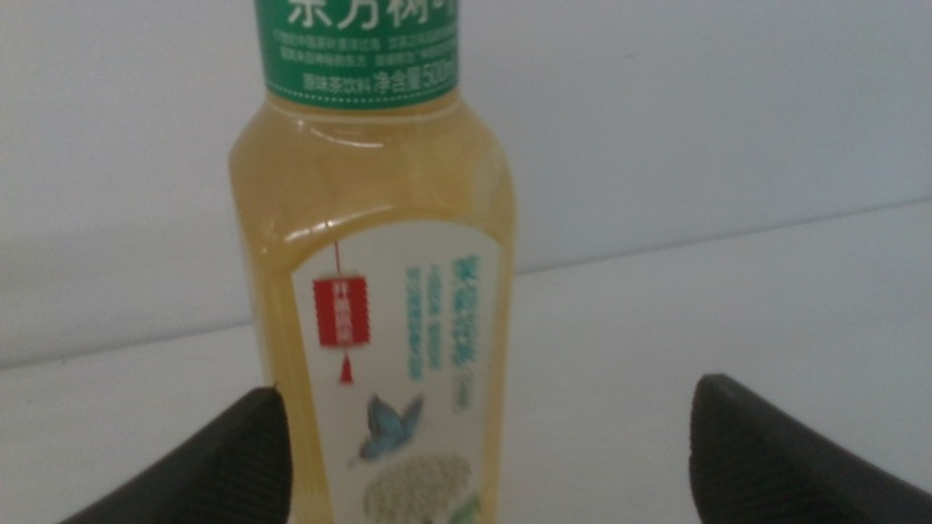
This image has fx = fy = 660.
what's the forward distance to the tea bottle at (382, 291) from the fingertips along the gripper's pointing direction
About 2.9cm.
In which direction and by how much should the end effector translate sideways to align with the tea bottle at (382, 291)?
Just about 2.2cm to the left.
In the hand cam, gripper up or down to aim squarely at the tea bottle at (382, 291)?
Nudge it up.
